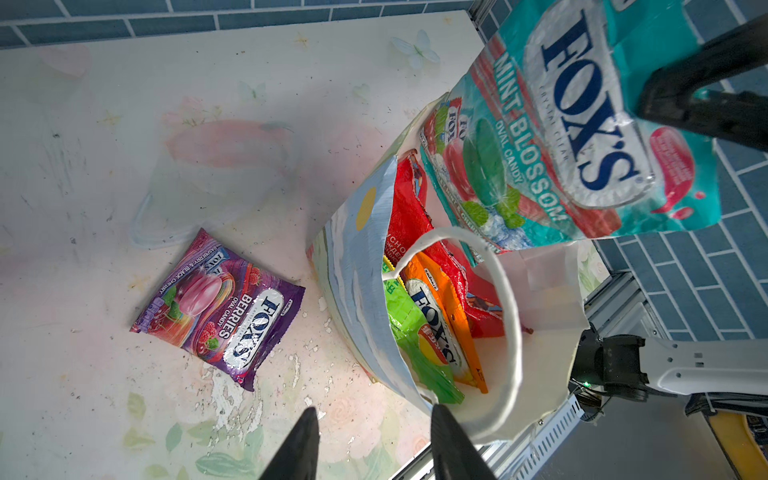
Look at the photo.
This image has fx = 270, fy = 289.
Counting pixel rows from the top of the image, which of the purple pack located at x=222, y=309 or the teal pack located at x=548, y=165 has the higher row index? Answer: The purple pack.
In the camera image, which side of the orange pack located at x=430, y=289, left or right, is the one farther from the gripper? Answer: Right.
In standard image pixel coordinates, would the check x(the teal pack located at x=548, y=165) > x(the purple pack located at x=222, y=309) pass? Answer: Yes.
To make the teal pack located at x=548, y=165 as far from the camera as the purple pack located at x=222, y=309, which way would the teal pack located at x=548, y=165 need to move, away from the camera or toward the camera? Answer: Away from the camera.
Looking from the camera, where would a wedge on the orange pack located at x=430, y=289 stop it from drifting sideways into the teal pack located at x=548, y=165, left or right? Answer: Right.
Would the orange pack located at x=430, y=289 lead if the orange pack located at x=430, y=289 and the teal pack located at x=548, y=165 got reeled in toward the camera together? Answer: No.
